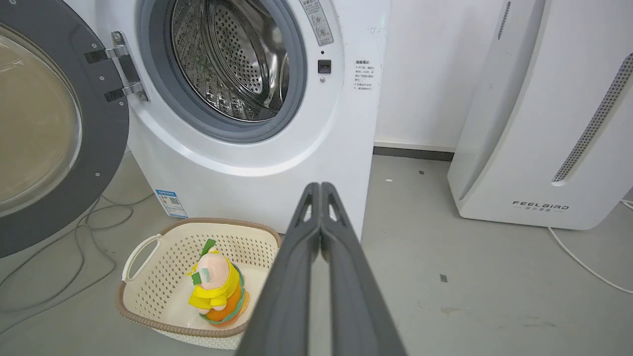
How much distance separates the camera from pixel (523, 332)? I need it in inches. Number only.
19.3

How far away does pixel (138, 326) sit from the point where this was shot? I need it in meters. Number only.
0.534

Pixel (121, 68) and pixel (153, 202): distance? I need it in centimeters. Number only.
53.9

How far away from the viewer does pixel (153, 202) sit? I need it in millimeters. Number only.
869

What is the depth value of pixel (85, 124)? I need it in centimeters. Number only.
43.1

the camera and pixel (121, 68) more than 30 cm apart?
yep

